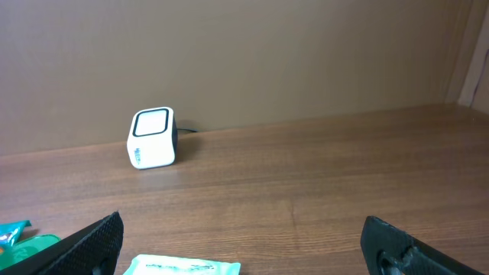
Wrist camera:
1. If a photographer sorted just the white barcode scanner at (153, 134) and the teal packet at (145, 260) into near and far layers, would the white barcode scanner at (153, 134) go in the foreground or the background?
the background
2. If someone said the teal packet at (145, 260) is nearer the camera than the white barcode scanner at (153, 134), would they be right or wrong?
right
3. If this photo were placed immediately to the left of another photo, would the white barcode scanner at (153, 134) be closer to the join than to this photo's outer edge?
no
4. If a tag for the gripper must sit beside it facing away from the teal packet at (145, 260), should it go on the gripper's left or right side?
right
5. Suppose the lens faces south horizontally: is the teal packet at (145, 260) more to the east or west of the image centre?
east
